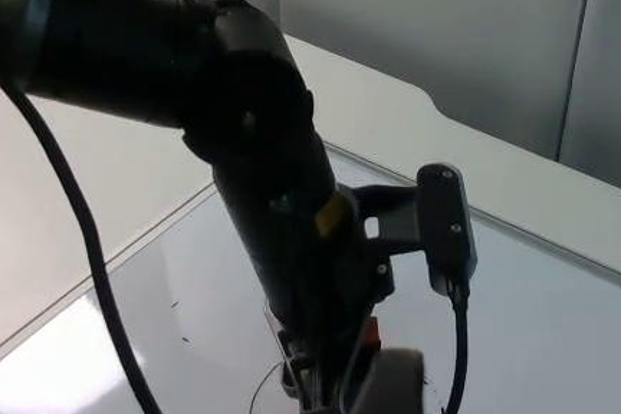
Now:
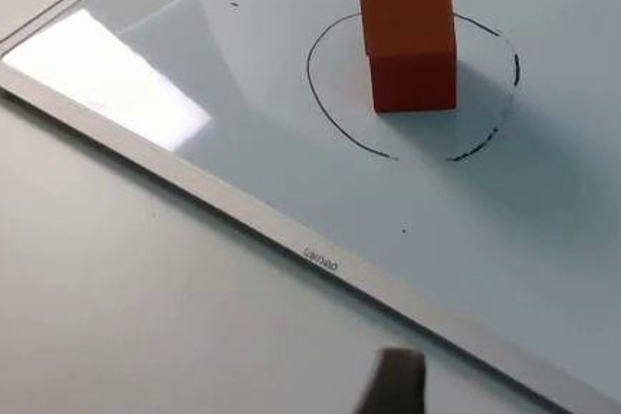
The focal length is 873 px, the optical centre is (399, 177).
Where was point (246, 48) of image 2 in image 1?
[195, 390]
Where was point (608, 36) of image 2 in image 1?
[527, 389]
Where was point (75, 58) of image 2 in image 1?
[31, 396]
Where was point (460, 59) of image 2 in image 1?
hidden
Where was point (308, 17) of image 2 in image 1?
[254, 356]
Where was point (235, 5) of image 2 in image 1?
[186, 340]
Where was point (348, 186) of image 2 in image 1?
out of view
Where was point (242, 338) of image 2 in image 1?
out of view
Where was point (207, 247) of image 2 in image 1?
out of view
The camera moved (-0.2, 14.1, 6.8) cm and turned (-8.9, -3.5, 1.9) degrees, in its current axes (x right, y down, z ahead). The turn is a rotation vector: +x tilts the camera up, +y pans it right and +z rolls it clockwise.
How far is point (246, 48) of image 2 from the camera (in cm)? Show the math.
Match in image 1: (195, 390)
Lens distortion: small
With the camera's turn undone = (195, 390) rotated by (8.9, 3.5, -1.9) degrees = (260, 254)
Shift in y = 254 - 48 = 206 px
Pixels from centre = 254 - 177 = 77 px
Depth = (focal length * move down - pixels from centre * move ahead) / shift = (873 * 14.1 - 77 * 6.8) / 206 = (12309.3 - 523.6) / 206 = 11785.7 / 206 = 57.2 cm
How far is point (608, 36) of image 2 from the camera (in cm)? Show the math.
Match in image 1: (527, 389)
Lens distortion: small
With the camera's turn undone = (527, 389) rotated by (8.9, 3.5, -1.9) degrees = (583, 246)
Shift in y = 246 - 36 = 210 px
Pixels from centre = 246 - 177 = 69 px
Depth = (focal length * move down - pixels from centre * move ahead) / shift = (873 * 14.1 - 69 * 6.8) / 210 = (12309.3 - 469.2) / 210 = 11840.1 / 210 = 56.4 cm
